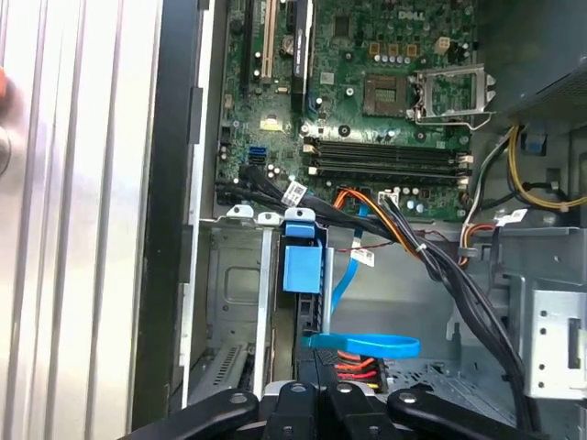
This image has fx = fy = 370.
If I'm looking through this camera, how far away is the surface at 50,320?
The surface at 50,320 sits about 35.9 cm away.
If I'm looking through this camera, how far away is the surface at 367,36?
The surface at 367,36 sits about 35.8 cm away.
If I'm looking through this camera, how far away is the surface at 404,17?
The surface at 404,17 sits about 35.8 cm away.
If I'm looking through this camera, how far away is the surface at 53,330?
The surface at 53,330 sits about 35.9 cm away.
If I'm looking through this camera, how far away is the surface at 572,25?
The surface at 572,25 sits about 24.1 cm away.
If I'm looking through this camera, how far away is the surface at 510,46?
The surface at 510,46 sits about 31.1 cm away.
